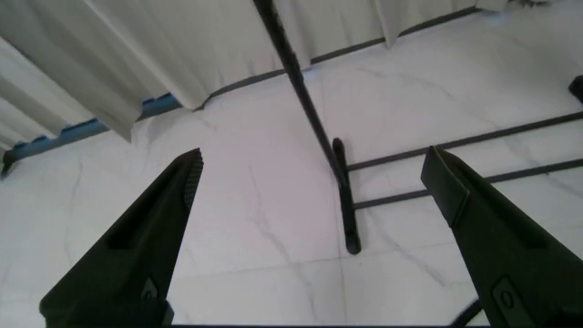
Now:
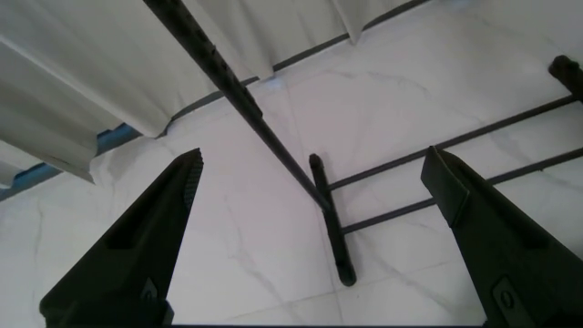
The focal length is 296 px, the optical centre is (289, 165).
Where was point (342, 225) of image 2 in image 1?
[355, 202]
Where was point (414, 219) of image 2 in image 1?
[422, 203]
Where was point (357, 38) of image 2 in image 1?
[392, 43]
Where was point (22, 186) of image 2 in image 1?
[67, 139]
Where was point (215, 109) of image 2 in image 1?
[250, 92]
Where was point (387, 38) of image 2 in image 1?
[420, 46]
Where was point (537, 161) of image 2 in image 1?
[544, 165]
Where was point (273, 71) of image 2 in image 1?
[310, 64]
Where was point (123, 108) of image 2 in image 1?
[170, 79]
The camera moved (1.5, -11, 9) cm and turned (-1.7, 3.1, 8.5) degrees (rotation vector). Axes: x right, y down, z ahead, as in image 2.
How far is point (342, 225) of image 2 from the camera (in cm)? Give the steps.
Same point in image 1: (355, 202)
Lens distortion: small
Corrected for the turn = (355, 202) rotated by (1.7, -3.1, -8.5) degrees = (342, 184)
Disparity in y = 184 − 225 = -41 px
Pixels from centre = 184 − 165 = 19 px
Depth = (focal length × move down − pixels from centre × move ahead) / disparity = (296 × (-11) − 19 × 9) / (-41) = (-3256 − 171) / (-41) = -3427 / (-41) = 83.6 cm
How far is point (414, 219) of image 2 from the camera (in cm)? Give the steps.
Same point in image 1: (422, 203)
Lens distortion: small
Corrected for the turn = (422, 203) rotated by (1.7, -3.1, -8.5) degrees = (406, 175)
Disparity in y = 175 − 219 = -44 px
Pixels from centre = 175 − 165 = 10 px
Depth = (focal length × move down − pixels from centre × move ahead) / disparity = (296 × (-11) − 10 × 9) / (-44) = (-3256 − 90) / (-44) = -3346 / (-44) = 76.0 cm
